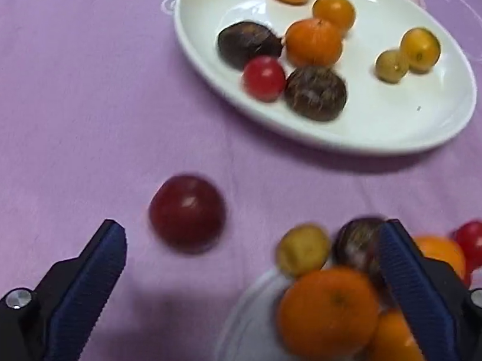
Suppose you list the objects from nearest to farthest relative to the camera. Is the dark red plum at pixel (187,211) listed later than the small yellow-green fruit at pixel (390,66)?

no

If this photo were rotated 90 degrees counterclockwise, would the small yellow-green fruit at pixel (390,66) be below or above the dark red plum at pixel (187,211)?

above

A bar sliding in from the right side of the image would reach which one last, the small yellow-green fruit at pixel (390,66) or the dark red plum at pixel (187,211)?

the dark red plum

If y grows downward from the top of the photo, does the dark red plum at pixel (187,211) have a bigger y than the small yellow-green fruit at pixel (390,66)?

yes

With two side-by-side cameras at this spot, which would have the bigger pixel offset between views: the dark red plum at pixel (187,211) or the small yellow-green fruit at pixel (390,66)?

the dark red plum

Would the purple cloth at pixel (20,95) get closer to the centre if the camera's view shifted right?

no

